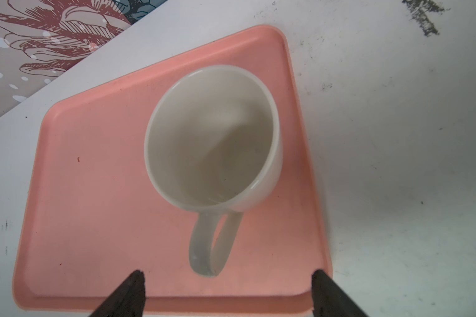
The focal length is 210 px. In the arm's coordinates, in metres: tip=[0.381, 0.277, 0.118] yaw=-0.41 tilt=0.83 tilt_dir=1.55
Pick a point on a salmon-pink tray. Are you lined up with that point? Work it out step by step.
Salmon-pink tray: pixel (85, 203)
Spot straight below the gripper: (270, 253)
Error right in the image ~ -0.237 m
Error up in the image ~ 0.049 m
Image right, in the arm's axes = (cos(yaw), sin(yaw)) = (cos(-0.41), sin(-0.41)) = (0.917, -0.399)
Image up, in the arm's axes = (-sin(yaw), cos(yaw)) = (0.399, 0.917)
Move = error right * image right + error up * image up = -0.237 * (0.917, -0.399) + 0.049 * (0.399, 0.917) = (-0.198, 0.139) m
New position = tip + move = (0.381, 0.277) + (-0.198, 0.139) = (0.183, 0.416) m
Length of the move = sqrt((-0.198)**2 + 0.139**2) = 0.242 m
Lined up (within 0.02 m)? 0.242 >= 0.02, so no
